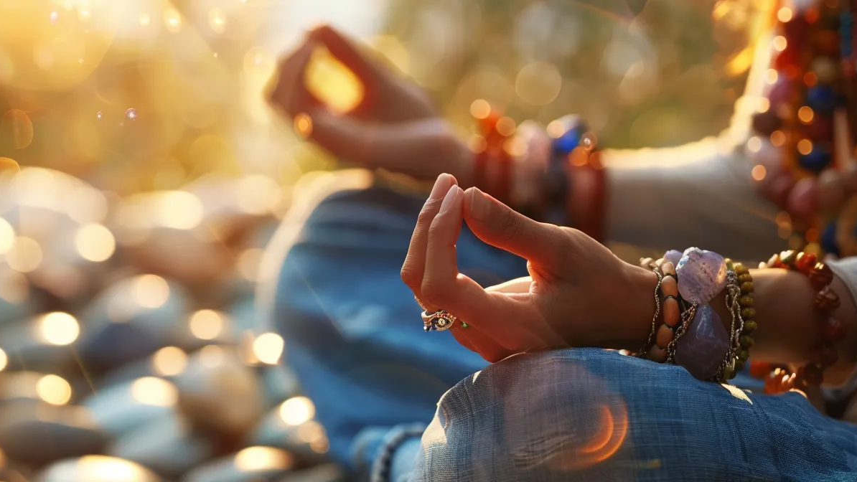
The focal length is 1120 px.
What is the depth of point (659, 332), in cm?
52.7
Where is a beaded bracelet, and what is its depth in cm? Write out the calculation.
Position in the image: (825, 327)
Edges: (804, 387), (814, 254)
Apparent size = sqrt((814 - 804)**2 + (387 - 254)**2) = 133 px
Physical size ~ 7.0 cm
Distance from the camera = focal length * physical size / apparent size = 1120 * 7.0 / 133 = 58.9 cm
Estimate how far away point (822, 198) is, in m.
0.771
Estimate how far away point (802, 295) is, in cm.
57.9
